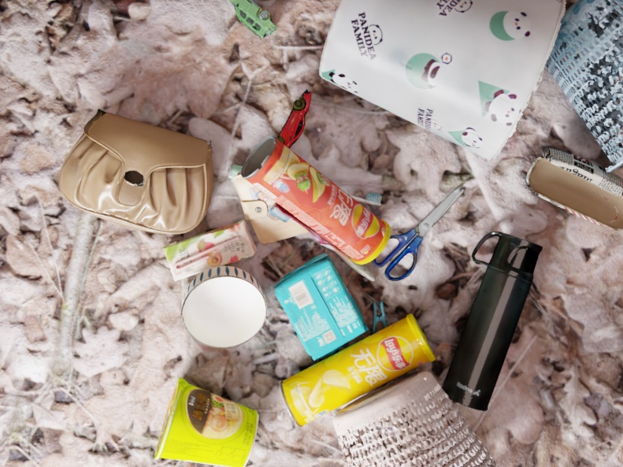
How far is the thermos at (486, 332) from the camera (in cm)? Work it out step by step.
Opposite edges: (511, 235), (465, 406)
Physical span across the view: about 25.1 cm
Span in the image = sqrt((511 - 465)^2 + (406 - 235)^2) = 177 px
Focal length: about 720 px
Distance from the camera = focal length * physical span / span in the image = 720 * 25.1 / 177 = 102.1 cm
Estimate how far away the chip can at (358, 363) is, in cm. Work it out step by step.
Opposite edges: (287, 406), (424, 335)
Physical span across the view: about 21.5 cm
Span in the image = sqrt((424 - 287)^2 + (406 - 335)^2) = 154 px
Distance from the camera = focal length * physical span / span in the image = 720 * 21.5 / 154 = 100.5 cm
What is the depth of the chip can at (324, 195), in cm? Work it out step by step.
Opposite edges: (251, 152), (381, 252)
Physical span across the view: about 22.2 cm
Span in the image = sqrt((381 - 251)^2 + (252 - 152)^2) = 164 px
Distance from the camera = focal length * physical span / span in the image = 720 * 22.2 / 164 = 97.5 cm
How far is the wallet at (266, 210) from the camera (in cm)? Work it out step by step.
Opposite edges: (231, 169), (307, 233)
Physical span across the view: about 14.0 cm
Span in the image = sqrt((307 - 231)^2 + (233 - 169)^2) = 99 px
Distance from the camera = focal length * physical span / span in the image = 720 * 14.0 / 99 = 101.8 cm
